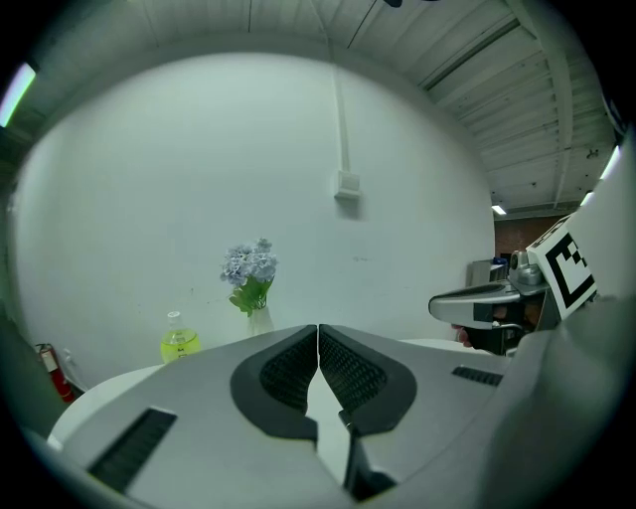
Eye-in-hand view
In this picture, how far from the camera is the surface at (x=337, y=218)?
about 53.3 cm
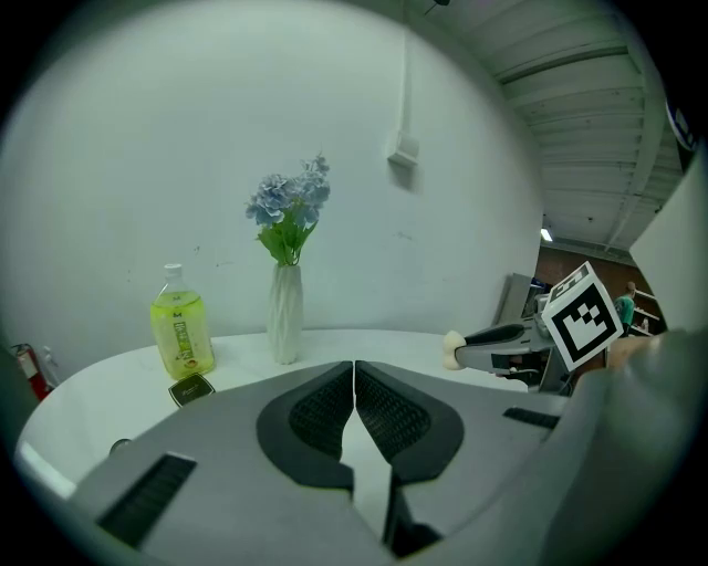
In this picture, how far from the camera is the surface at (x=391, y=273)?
about 54.5 cm
